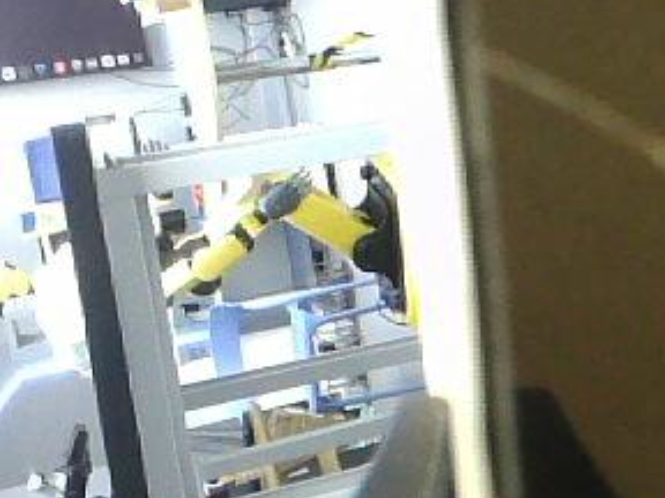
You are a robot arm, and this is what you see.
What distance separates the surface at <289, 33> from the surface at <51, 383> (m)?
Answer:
The distance is about 1.86 m.
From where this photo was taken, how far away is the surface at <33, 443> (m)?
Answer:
The surface at <33, 443> sits about 5.33 m away.
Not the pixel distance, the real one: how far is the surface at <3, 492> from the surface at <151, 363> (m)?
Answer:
It comes to 3.94 m.
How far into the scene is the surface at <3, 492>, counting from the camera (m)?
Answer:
Close to 5.28 m.
